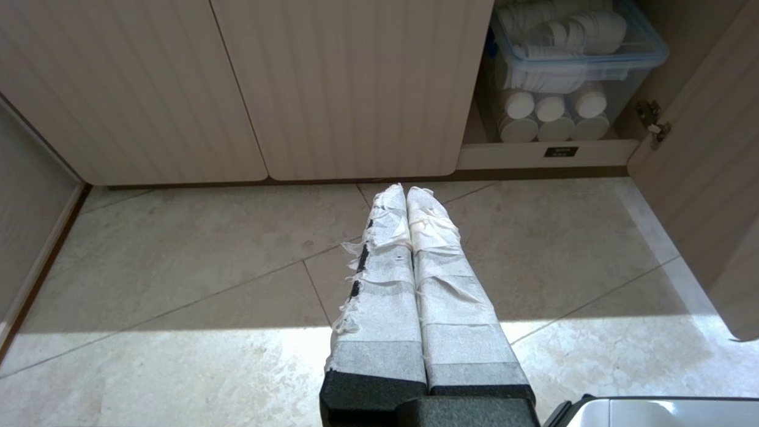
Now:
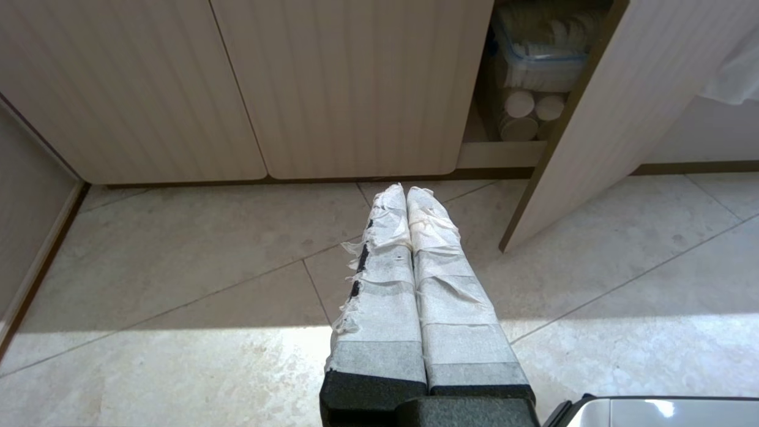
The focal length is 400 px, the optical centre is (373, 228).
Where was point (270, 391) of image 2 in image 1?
[270, 392]
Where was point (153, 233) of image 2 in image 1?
[154, 234]
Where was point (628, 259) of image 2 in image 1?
[628, 260]
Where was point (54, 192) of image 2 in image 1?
[55, 193]
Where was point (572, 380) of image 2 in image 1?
[571, 380]
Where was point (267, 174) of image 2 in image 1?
[268, 175]
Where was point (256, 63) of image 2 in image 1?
[256, 65]
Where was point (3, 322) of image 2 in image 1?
[4, 323]
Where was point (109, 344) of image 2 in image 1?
[109, 345]
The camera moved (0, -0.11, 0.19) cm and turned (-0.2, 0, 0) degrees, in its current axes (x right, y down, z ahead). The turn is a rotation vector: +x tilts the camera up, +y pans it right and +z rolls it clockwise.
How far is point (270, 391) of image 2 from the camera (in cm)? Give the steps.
Same point in image 1: (270, 392)
Lens distortion: small
Corrected for the turn = (270, 392) rotated by (0.2, 0, 0) degrees = (270, 390)
Disparity in y = 390 − 391 = -1 px, too small to triangulate
Depth ≈ 70.8 cm
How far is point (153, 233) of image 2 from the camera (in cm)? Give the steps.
Same point in image 1: (154, 234)
Lens distortion: small
Corrected for the turn = (154, 234) rotated by (0.2, 0, 0) degrees = (154, 233)
Disparity in x = 154 − 153 = 1 px, too small to triangulate
Depth ≈ 89.8 cm
